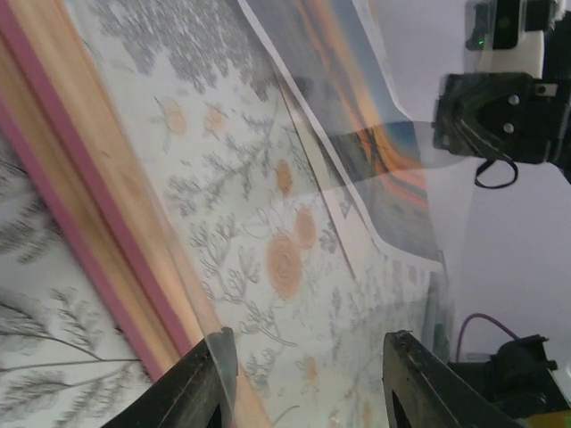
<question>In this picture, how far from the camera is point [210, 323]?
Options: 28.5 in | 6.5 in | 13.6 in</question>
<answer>6.5 in</answer>
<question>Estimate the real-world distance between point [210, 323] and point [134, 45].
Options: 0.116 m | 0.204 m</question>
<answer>0.116 m</answer>
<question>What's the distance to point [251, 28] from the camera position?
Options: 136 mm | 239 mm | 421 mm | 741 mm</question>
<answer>239 mm</answer>
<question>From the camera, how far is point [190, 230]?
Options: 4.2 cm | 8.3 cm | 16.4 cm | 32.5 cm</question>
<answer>16.4 cm</answer>
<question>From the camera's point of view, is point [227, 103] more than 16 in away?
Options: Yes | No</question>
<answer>No</answer>
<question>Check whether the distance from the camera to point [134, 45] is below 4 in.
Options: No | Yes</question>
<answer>No</answer>
